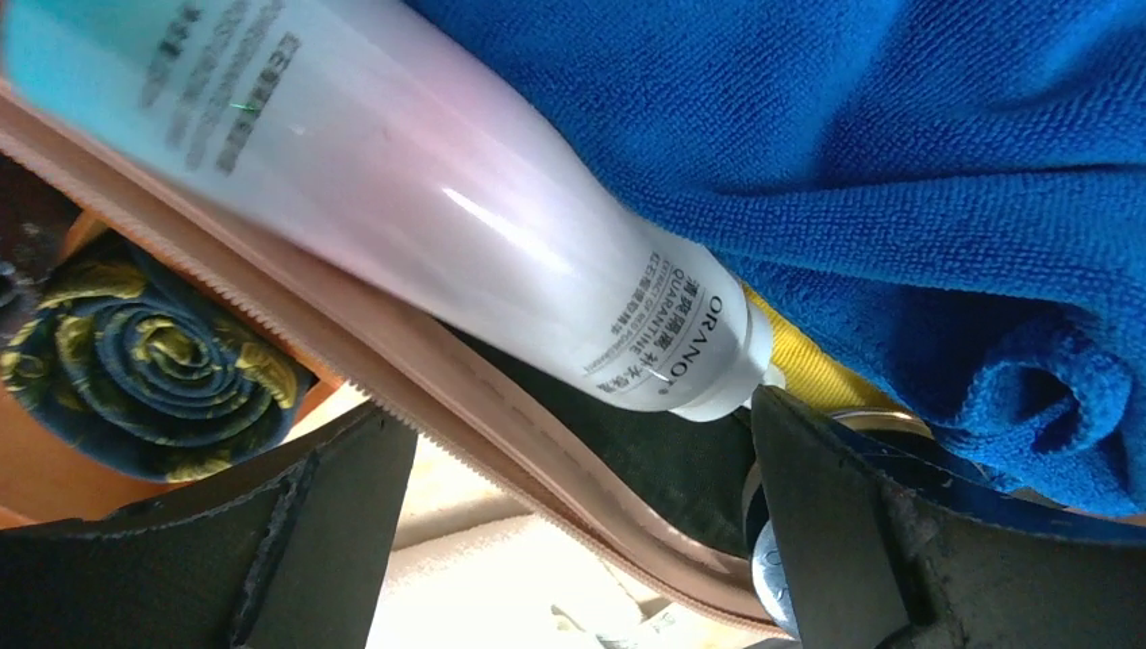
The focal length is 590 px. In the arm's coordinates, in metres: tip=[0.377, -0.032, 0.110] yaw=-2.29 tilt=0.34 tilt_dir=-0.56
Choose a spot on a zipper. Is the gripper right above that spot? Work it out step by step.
Zipper: at (89, 199)
Going straight down, the gripper lands at: (582, 400)
Offset right in the picture ~ -0.083 m
Offset up in the picture ~ 0.060 m
Picture right, in the arm's axes = (cos(yaw), sin(yaw)) = (cos(-2.29), sin(-2.29)) = (-0.659, -0.752)
Picture up, in the arm's axes = (-sin(yaw), cos(yaw)) = (0.752, -0.659)
Move = offset right * picture right + offset up * picture up = -0.083 * (-0.659, -0.752) + 0.060 * (0.752, -0.659) = (0.100, 0.023) m
Target = tip + move = (0.377, -0.032) + (0.100, 0.023) = (0.477, -0.009) m
Length of the move = sqrt(0.100**2 + 0.023**2) = 0.103 m
Lined up (within 0.02 m)? 0.103 >= 0.02, so no
